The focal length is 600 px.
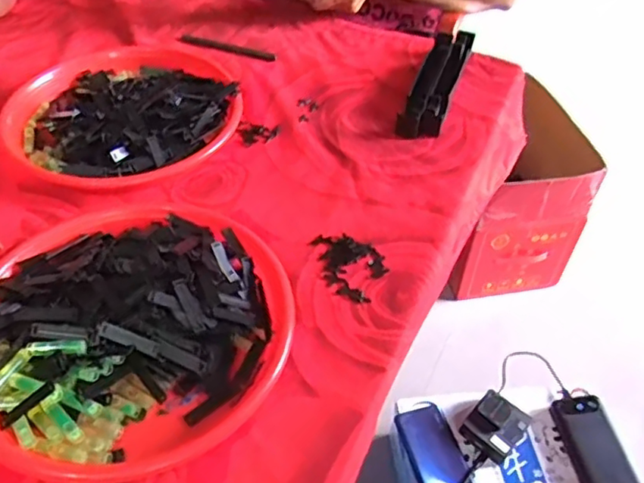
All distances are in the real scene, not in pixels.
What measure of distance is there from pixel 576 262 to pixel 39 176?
92.3 cm

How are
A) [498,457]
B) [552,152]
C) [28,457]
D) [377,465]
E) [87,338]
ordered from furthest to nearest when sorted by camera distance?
1. [552,152]
2. [377,465]
3. [498,457]
4. [87,338]
5. [28,457]

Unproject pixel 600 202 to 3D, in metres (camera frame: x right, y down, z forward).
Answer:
(0.469, -0.066, 1.020)

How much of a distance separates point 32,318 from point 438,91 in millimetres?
469

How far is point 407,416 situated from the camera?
0.891 m

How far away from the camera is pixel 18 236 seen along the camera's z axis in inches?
22.47

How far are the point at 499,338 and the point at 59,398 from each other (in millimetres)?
955

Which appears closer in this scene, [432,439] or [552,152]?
[432,439]

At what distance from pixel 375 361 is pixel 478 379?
0.730m

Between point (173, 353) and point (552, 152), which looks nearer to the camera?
point (173, 353)

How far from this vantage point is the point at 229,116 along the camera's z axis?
2.215 feet

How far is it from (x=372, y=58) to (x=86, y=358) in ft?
1.683

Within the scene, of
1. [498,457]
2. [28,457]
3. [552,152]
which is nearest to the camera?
[28,457]

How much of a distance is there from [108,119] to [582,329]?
3.079ft

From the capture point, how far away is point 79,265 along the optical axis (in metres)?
0.506

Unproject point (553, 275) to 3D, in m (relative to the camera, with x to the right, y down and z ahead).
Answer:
(0.464, 0.069, 1.212)

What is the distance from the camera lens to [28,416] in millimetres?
427

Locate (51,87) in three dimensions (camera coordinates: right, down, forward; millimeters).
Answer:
(-317, -181, 710)

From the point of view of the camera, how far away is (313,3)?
0.797 m

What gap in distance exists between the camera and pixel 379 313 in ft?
1.690

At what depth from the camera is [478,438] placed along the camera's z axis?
86.0cm

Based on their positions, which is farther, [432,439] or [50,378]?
[432,439]

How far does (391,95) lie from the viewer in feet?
2.286
